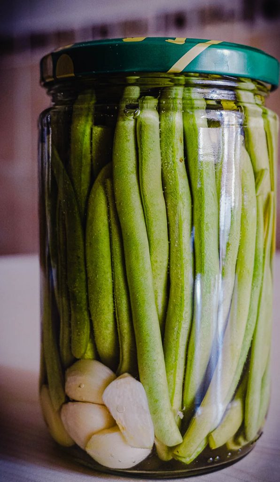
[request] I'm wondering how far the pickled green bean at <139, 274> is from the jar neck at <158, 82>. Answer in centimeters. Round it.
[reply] 7 cm
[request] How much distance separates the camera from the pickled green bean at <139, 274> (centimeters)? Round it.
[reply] 28 cm
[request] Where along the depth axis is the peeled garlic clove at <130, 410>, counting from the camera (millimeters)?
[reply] 286 mm
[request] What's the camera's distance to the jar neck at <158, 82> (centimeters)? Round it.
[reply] 28 cm
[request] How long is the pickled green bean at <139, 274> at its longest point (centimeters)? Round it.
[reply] 12 cm
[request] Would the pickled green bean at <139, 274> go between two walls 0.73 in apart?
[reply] Yes
